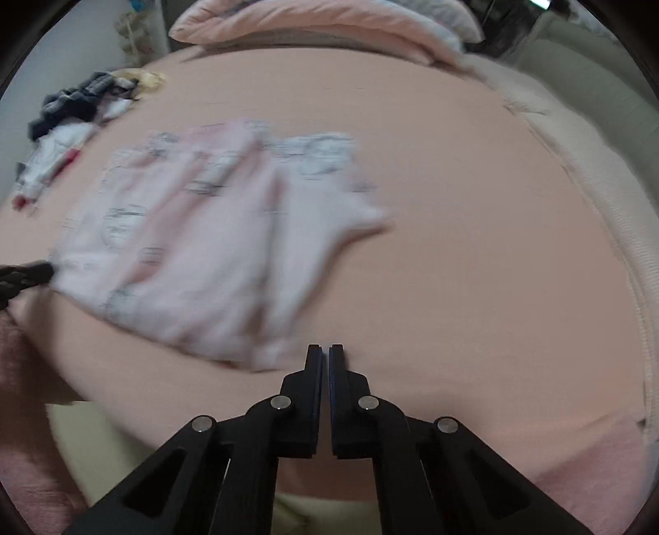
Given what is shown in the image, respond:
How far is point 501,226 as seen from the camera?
0.592 ft

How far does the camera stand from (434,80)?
1.100ft

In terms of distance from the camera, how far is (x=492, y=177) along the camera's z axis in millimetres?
206
